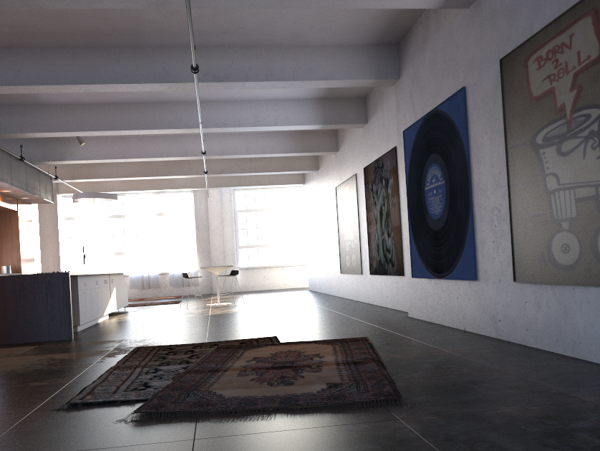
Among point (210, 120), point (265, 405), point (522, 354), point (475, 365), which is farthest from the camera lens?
point (210, 120)

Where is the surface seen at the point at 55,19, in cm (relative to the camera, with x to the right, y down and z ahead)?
(-293, -246, 776)

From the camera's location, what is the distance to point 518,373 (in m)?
4.46

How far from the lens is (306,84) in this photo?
367 inches

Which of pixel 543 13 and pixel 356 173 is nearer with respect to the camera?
pixel 543 13

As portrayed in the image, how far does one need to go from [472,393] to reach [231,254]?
19.4 metres

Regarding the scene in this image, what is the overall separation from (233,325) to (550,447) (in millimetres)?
7168

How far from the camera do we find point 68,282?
9039mm

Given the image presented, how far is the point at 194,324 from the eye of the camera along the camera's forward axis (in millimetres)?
10251

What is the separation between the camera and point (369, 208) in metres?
12.3

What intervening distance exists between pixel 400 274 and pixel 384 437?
7.48 meters

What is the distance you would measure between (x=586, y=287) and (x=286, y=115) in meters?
8.00

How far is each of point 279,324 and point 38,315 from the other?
3.42m

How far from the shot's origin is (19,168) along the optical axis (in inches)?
511

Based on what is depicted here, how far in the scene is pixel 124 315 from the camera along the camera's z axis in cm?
1345

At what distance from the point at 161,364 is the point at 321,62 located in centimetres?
516

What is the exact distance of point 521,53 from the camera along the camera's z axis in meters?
5.67

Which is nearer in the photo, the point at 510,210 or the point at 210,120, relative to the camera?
the point at 510,210

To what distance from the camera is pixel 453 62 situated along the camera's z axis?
7.26 m

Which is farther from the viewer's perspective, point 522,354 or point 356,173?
point 356,173

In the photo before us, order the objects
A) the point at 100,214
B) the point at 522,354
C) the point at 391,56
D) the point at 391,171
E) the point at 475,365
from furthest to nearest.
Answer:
the point at 100,214, the point at 391,171, the point at 391,56, the point at 522,354, the point at 475,365

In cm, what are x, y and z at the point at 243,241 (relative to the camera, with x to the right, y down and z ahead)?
(-207, 61, 2338)

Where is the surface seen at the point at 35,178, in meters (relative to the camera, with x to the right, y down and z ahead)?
(-5.82, -1.03, 14.08)
